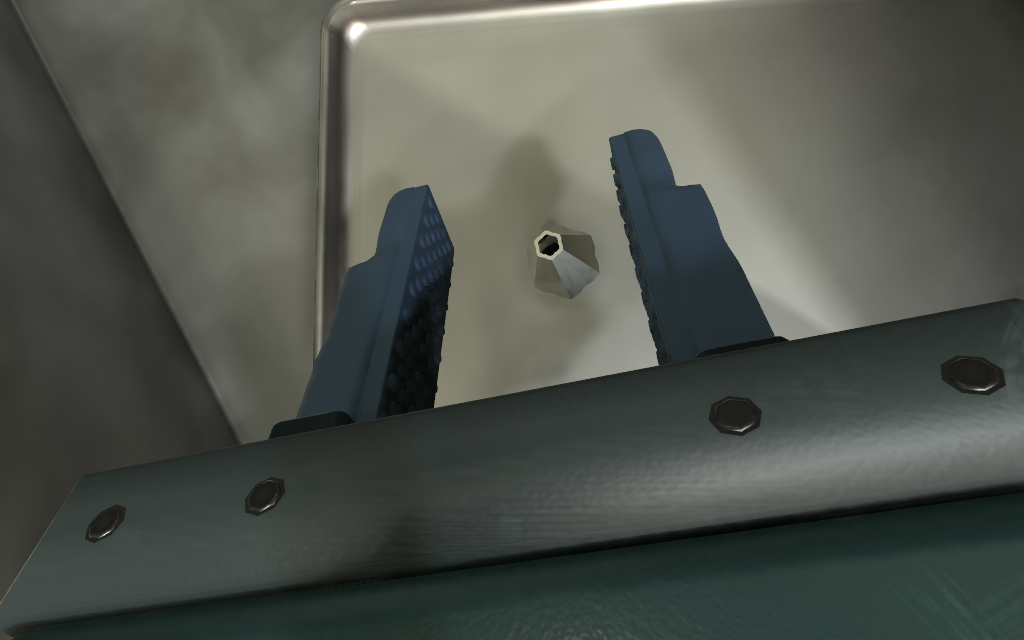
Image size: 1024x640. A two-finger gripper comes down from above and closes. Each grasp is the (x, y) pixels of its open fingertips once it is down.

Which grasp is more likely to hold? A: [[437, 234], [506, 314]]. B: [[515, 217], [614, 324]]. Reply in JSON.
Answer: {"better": "B", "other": "misses"}

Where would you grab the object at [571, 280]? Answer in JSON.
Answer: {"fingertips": [[529, 227], [605, 307]]}

